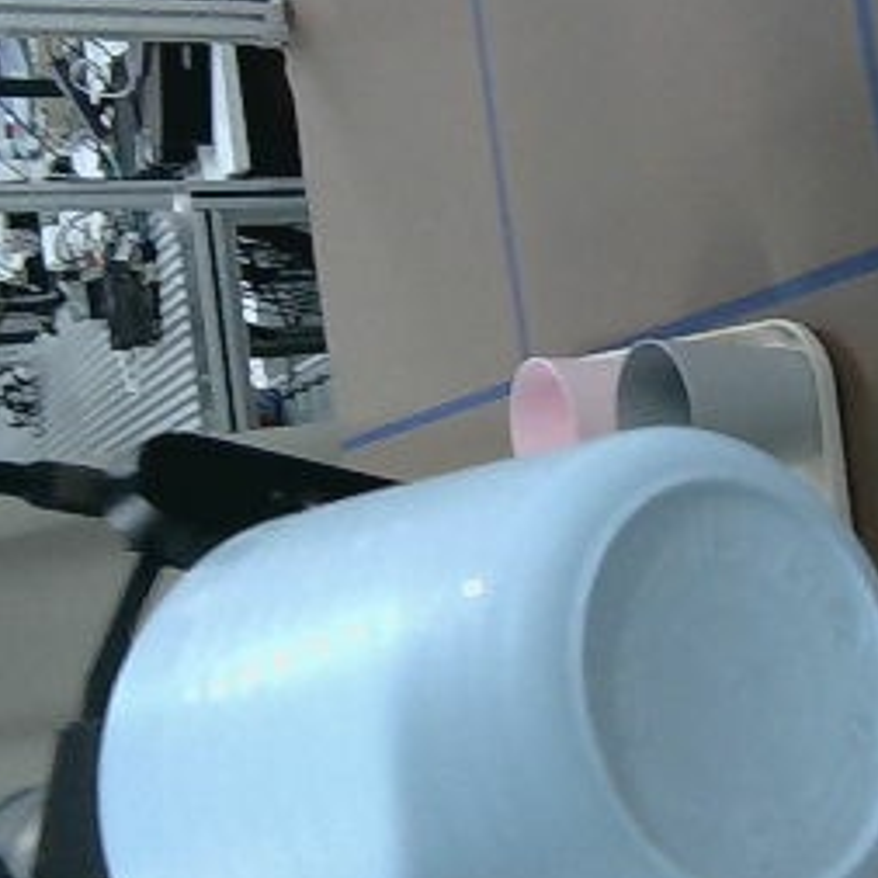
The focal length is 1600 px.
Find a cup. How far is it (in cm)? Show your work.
Location: (751, 390)
Edge pixels: (623, 371), (818, 409)
Size in the image = √((818 − 623)² + (409 − 371)²) = 199 px
True size ≈ 9.5 cm
Distance = focal length × true size / size in the image = 1600 × 9.5 / 199 = 76.4 cm
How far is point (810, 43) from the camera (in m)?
0.759
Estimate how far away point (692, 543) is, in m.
0.271
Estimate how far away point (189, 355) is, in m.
2.002
